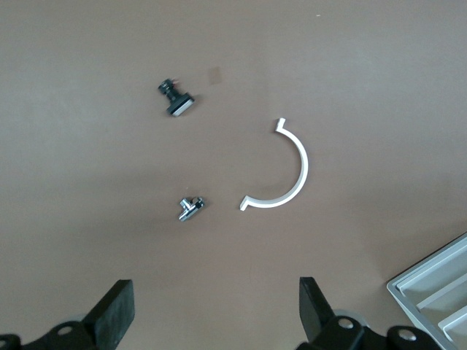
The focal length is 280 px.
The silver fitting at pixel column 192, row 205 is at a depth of 56.1 cm.
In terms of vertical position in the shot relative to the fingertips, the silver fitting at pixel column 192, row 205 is further up.
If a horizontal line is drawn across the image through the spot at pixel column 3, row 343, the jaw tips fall above it.
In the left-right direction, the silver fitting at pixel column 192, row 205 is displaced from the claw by 7.6 cm to the left.
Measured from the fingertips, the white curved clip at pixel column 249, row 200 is 39.9 cm away.
